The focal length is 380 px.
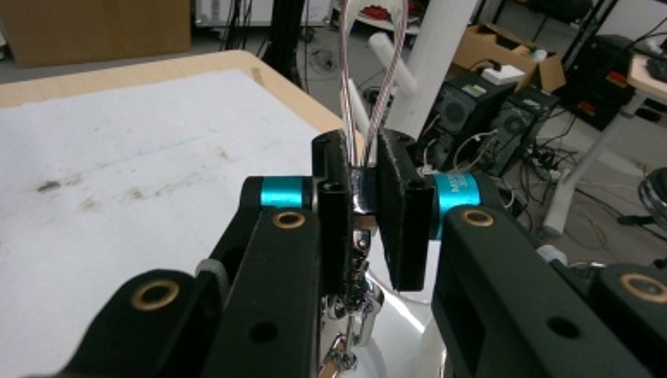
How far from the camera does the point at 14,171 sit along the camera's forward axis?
1.096ft

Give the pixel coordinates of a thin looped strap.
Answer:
(376, 71)

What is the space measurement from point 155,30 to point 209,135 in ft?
5.82

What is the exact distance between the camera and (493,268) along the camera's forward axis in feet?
0.20

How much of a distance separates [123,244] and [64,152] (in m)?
0.14

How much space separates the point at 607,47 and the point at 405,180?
281.4cm

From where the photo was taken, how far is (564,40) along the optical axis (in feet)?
8.43

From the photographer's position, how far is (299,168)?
0.42 m

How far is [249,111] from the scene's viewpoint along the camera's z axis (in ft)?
1.60

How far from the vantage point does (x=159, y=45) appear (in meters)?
1.91

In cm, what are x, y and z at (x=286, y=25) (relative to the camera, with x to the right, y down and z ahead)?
(-16.6, -58.6, 132.5)

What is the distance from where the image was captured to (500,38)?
2.44 m

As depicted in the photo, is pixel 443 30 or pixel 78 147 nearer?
pixel 443 30

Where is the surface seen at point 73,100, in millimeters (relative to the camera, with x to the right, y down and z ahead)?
(-302, -102, 427)

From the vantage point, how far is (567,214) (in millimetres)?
1566

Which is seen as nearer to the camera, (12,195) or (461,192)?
(461,192)

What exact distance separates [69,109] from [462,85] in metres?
1.39

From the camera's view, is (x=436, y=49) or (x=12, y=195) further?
(x=12, y=195)
